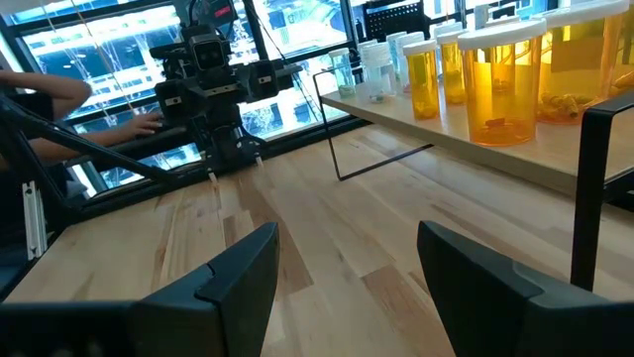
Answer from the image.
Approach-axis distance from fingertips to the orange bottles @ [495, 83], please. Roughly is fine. 10cm
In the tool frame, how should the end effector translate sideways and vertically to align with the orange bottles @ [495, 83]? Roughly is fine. right: 9cm, up: 4cm
